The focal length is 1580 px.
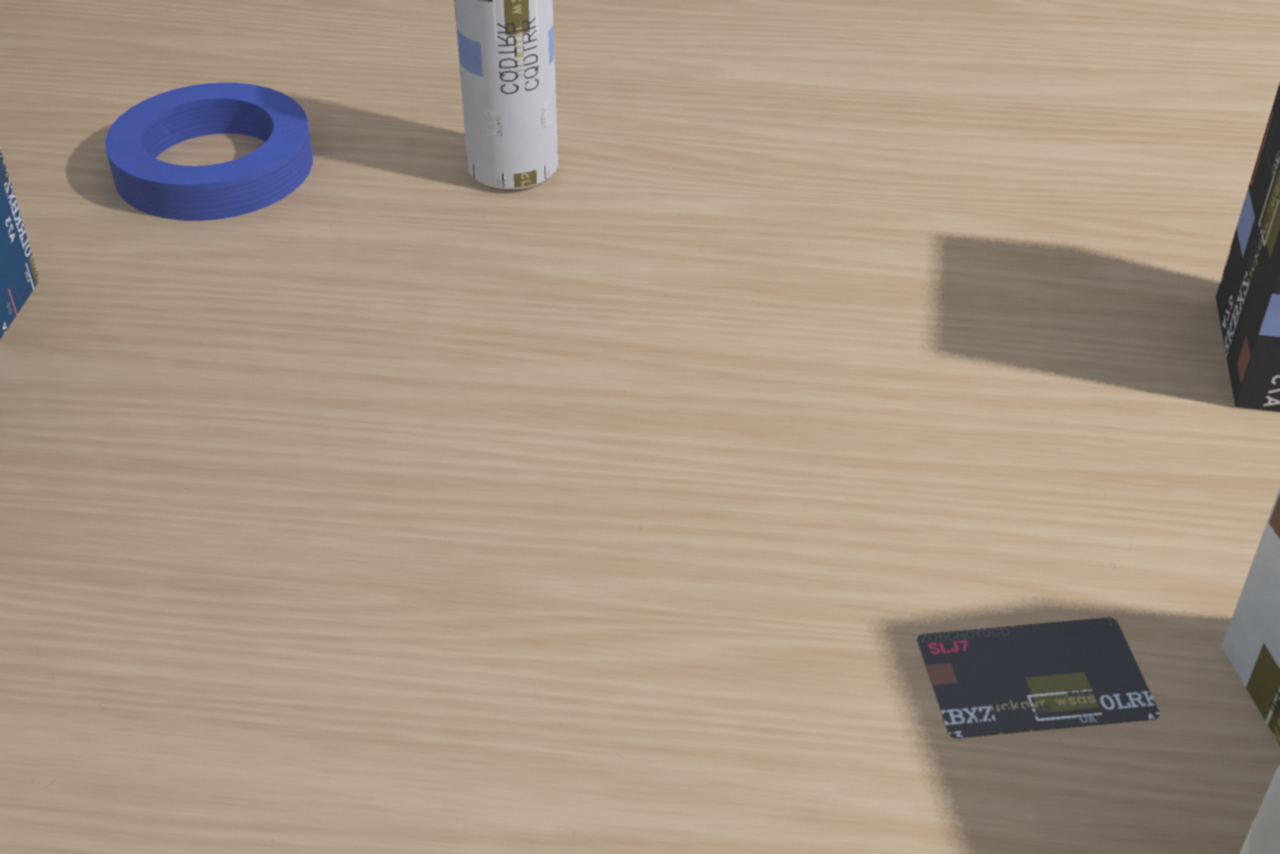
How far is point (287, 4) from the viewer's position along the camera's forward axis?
109.4 cm

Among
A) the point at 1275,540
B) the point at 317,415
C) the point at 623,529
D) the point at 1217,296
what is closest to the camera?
the point at 1275,540

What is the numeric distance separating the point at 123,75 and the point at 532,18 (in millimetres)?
323

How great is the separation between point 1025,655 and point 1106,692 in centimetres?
3.5

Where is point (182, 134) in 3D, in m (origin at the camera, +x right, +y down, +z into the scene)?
(-0.275, -0.176, 0.953)

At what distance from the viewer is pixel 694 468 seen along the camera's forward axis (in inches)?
29.00

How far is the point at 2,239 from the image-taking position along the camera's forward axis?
2.630ft

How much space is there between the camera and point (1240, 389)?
763mm

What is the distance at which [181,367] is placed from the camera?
792mm

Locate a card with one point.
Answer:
(1035, 677)

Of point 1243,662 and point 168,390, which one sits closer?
point 1243,662

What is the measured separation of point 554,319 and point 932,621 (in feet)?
0.88

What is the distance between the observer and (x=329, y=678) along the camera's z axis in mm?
641

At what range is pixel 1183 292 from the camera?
33.16 inches

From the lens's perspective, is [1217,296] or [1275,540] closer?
[1275,540]

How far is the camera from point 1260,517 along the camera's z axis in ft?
2.34

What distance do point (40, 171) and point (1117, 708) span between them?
67.2cm

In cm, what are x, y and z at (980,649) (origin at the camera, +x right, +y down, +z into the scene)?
(14.0, 9.2, 65.2)
